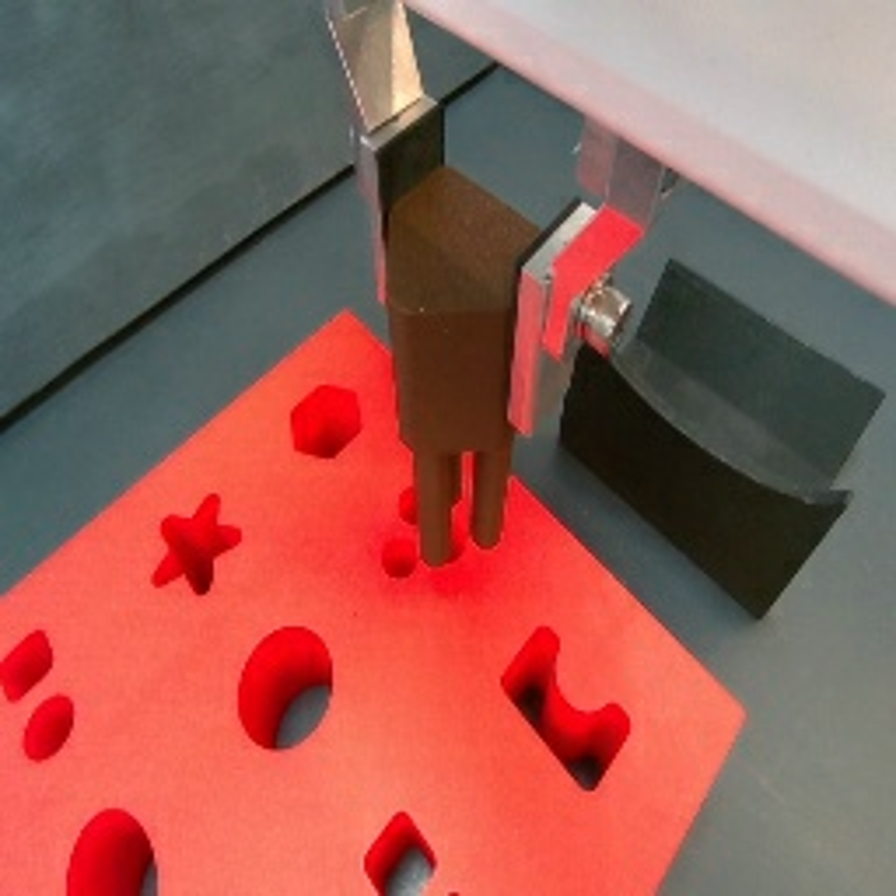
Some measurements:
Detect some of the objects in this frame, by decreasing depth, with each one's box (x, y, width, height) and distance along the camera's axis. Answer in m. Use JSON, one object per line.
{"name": "black curved block", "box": [560, 262, 322, 354], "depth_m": 0.298}
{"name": "red board with holes", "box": [0, 315, 742, 581], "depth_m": 0.207}

